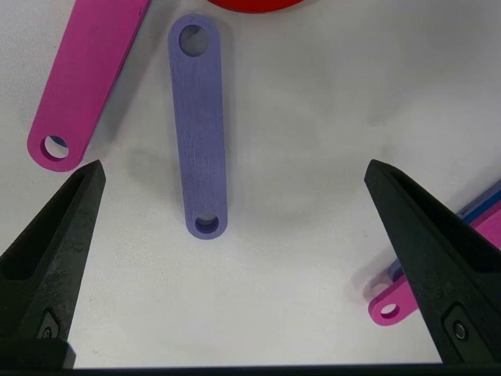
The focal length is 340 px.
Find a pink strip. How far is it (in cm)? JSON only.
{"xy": [105, 21], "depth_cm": 10.9}
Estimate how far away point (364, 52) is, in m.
0.126
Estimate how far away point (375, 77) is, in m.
0.130
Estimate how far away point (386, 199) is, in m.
0.110
